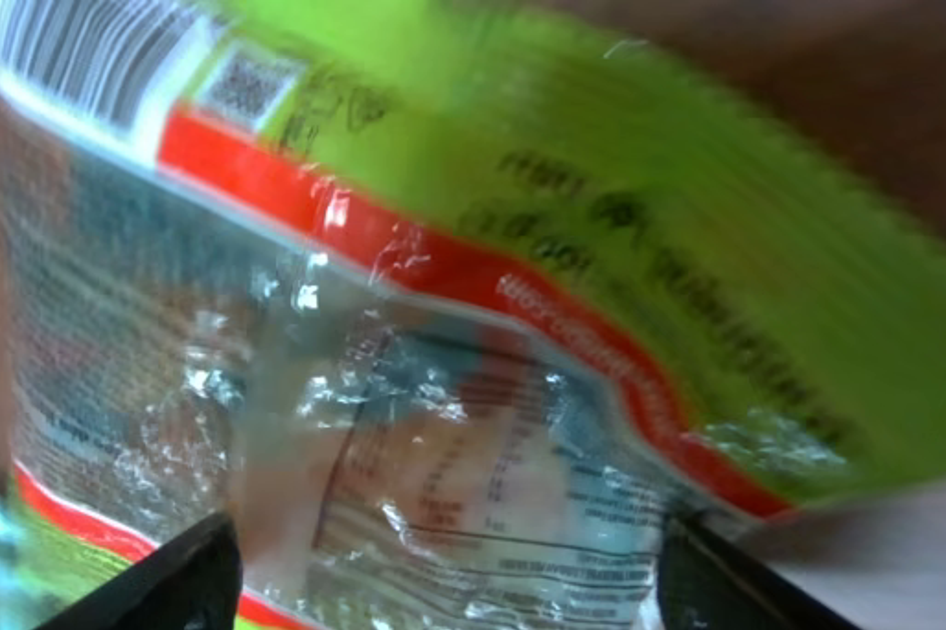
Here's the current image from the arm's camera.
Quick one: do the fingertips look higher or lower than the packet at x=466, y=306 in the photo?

lower

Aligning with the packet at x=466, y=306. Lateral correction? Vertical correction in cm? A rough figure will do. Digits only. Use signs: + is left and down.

+0, -4

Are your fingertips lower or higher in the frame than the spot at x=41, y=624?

higher

